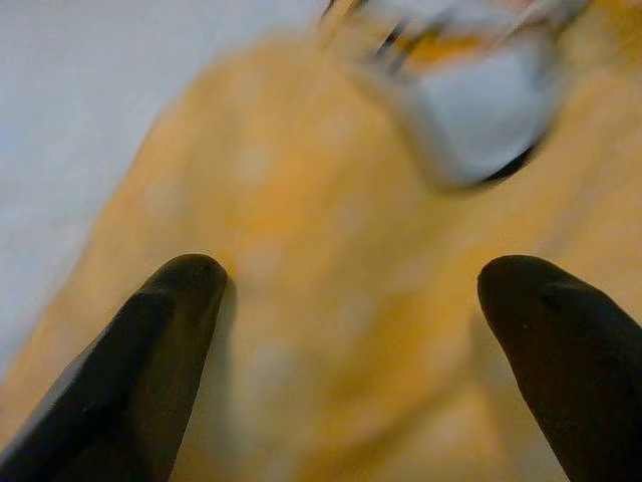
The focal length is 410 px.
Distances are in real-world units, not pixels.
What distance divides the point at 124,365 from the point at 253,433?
46 millimetres

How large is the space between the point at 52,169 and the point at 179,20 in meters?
0.14

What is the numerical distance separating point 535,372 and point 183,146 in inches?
4.49

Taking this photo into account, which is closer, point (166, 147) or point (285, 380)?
point (285, 380)

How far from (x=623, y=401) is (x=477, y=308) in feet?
0.16

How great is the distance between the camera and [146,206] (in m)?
0.12

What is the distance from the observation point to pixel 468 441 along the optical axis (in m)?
0.10

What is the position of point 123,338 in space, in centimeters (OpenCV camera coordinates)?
(-3.2, 1.6, 6.5)

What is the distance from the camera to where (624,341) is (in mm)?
64

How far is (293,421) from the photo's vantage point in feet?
0.32

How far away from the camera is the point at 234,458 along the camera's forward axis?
0.300 feet

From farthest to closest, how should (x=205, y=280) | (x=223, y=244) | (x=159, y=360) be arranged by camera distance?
(x=223, y=244)
(x=205, y=280)
(x=159, y=360)

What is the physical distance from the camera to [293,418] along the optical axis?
0.324ft

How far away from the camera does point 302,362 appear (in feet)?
0.33

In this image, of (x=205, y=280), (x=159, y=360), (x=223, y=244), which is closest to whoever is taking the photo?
(x=159, y=360)

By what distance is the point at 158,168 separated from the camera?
129 millimetres

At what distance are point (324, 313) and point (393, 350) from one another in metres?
0.02

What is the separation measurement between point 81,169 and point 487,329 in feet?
0.56

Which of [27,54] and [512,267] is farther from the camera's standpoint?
[27,54]

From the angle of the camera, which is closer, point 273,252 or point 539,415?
point 539,415

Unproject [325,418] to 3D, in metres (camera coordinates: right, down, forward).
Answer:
(0.001, 0.044, 0.101)

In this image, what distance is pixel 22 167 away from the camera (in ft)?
0.57

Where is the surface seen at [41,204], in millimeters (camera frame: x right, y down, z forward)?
(-112, -14, 160)
